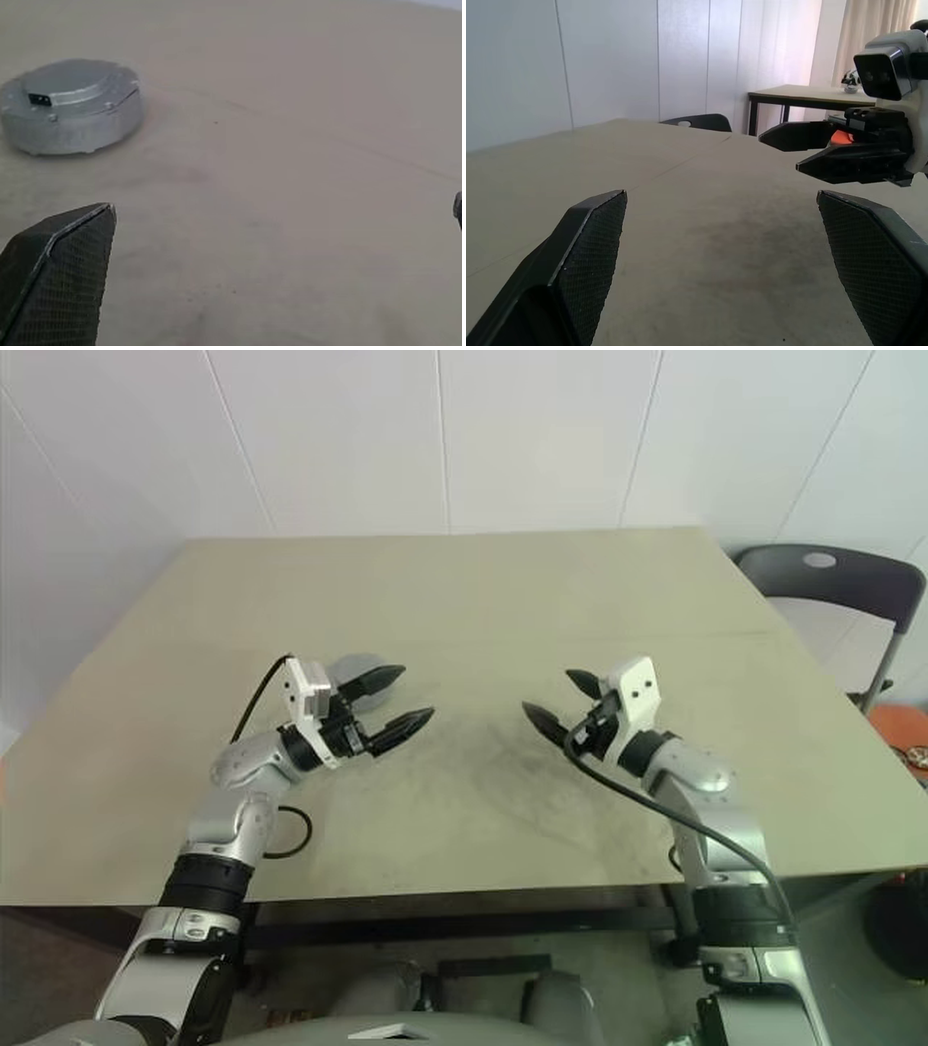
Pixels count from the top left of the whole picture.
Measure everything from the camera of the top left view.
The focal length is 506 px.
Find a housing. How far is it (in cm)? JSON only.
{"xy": [69, 107], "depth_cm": 30.4}
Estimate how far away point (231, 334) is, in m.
0.20
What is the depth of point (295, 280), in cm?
22.5
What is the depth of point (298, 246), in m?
0.24
